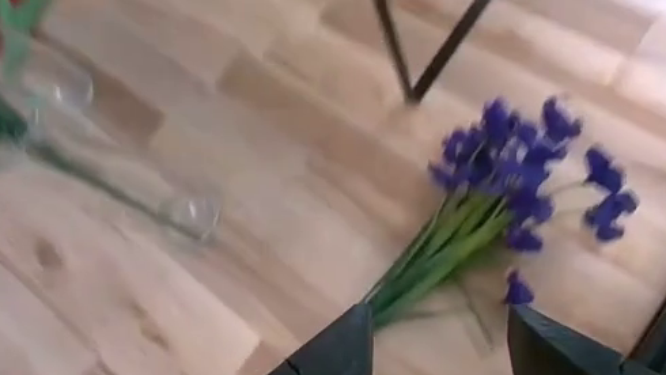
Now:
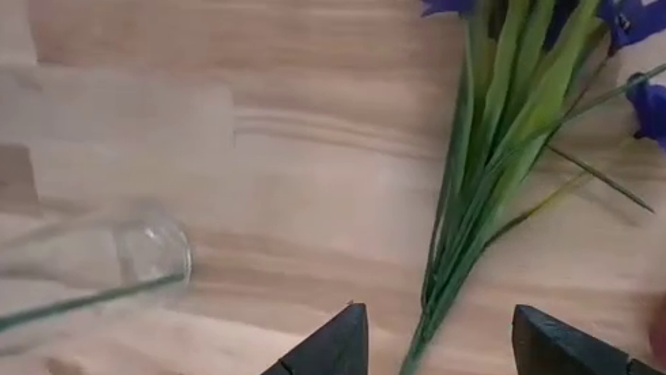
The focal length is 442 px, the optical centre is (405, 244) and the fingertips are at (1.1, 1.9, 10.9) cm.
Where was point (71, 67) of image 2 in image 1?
[230, 98]
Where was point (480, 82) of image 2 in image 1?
[437, 225]
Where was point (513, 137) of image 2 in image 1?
[439, 258]
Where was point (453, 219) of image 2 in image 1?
[387, 288]
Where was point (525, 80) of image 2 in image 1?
[459, 237]
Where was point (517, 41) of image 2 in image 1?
[465, 218]
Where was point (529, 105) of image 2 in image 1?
[453, 246]
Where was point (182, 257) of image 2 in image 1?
[206, 226]
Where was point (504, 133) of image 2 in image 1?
[436, 254]
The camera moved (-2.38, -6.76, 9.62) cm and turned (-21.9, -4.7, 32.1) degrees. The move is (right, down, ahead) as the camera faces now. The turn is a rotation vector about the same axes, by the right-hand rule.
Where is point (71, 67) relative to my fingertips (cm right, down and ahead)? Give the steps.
In image 1: (230, 98)
Lens distortion: small
Without the rotation = (230, 98) rotated by (21.9, 4.7, -32.1) degrees = (137, 28)
Shift in x = 137 - 71 = 66 px
Pixels from centre = 137 - 405 = -268 px
Depth = (focal length · move right - pixels from centre · move ahead) / shift = (442 · (-2.38) - (-268) · 9.62) / 66 = (-1051.96 - (-2578.16)) / 66 = 1526.2 / 66 = 23.1 cm
Right of the camera ≈ -17.7 cm
Down from the camera ≈ -9.5 cm
Offset = (right, down, depth) - fingertips = (-17.7, -9.5, 23.1) - (1.1, 1.9, 10.9) = (-18.8, -11.4, 12.2) cm
If I closed now, would that point be between the fingertips? no
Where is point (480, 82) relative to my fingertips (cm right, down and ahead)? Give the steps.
In image 1: (437, 225)
Lens distortion: small
Without the rotation = (437, 225) rotated by (21.9, 4.7, -32.1) degrees = (410, 25)
Shift in x = 410 - 480 = -70 px
Pixels from centre = 410 - 405 = 5 px
Depth = (focal length · move right - pixels from centre · move ahead) / shift = (442 · (-2.38) - 5 · 9.62) / (-70) = (-1051.96 - 48.1) / (-70) = -1100.06 / (-70) = 15.7 cm
Right of the camera = (x - centre x) · depth / focal length = (480 - 405) · 15.7 / 442 = 2.7 cm
Down from the camera = (y - centre y) · depth / focal length = (82 - 244) · 15.7 / 442 = -5.8 cm
Offset = (right, down, depth) - fingertips = (2.7, -5.8, 15.7) - (1.1, 1.9, 10.9) = (1.6, -7.7, 4.8) cm
If I closed now, would that point be between the fingertips? no
